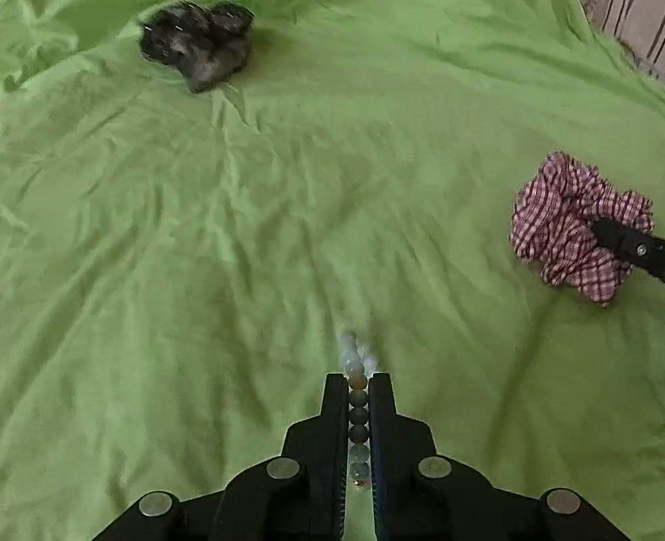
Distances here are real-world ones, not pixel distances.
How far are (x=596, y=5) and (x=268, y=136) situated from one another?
545 millimetres

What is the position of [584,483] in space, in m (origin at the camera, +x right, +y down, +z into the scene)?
(0.108, 0.092, 0.136)

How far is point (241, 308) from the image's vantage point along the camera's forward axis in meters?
0.18

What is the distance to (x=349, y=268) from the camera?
0.20 m

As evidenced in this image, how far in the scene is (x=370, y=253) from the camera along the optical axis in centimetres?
20.9

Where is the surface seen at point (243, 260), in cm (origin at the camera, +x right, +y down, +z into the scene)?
(-4.2, -0.5, 19.5)

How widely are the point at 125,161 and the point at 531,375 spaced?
259 mm

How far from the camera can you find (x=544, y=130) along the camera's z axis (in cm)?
29.7

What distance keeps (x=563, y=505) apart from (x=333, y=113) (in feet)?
0.90

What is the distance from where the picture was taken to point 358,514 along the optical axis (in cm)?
13.1

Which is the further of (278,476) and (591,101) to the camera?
(591,101)

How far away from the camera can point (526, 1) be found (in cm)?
36.2

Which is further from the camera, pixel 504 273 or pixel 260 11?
pixel 260 11

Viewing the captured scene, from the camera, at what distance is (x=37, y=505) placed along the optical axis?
4.45 inches

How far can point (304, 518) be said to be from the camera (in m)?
0.07

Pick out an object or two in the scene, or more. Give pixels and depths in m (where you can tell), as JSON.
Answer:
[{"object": "dark scrunchie", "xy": [198, 40], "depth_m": 0.272}, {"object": "green sheet", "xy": [162, 234], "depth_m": 0.200}, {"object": "bead bracelet", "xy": [357, 408]}, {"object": "red plaid scrunchie", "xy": [568, 227], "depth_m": 0.190}]

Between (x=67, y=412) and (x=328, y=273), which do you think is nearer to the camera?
(x=67, y=412)

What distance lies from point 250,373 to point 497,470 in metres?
0.11
